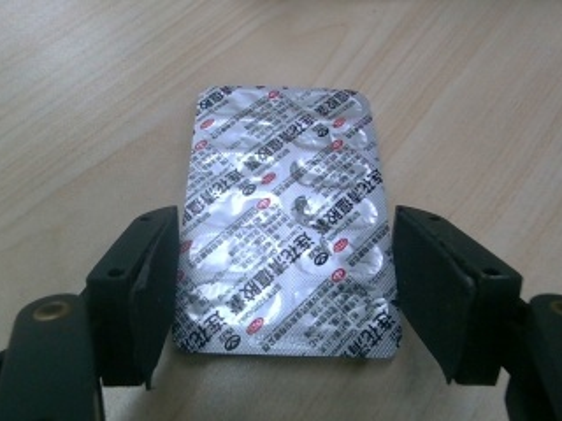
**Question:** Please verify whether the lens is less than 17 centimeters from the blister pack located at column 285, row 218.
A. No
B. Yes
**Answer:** B. Yes

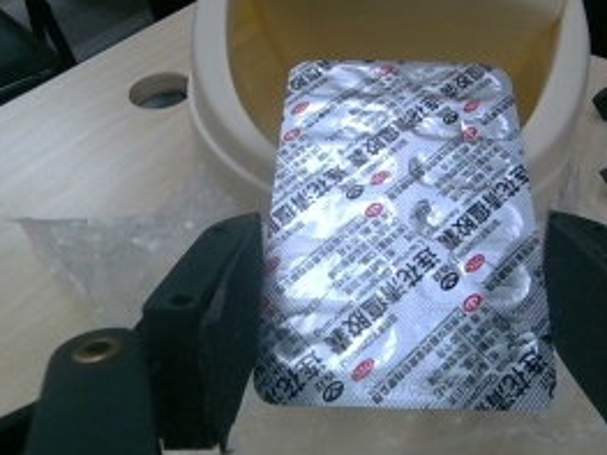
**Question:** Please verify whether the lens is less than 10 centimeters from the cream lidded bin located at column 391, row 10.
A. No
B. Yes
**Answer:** A. No

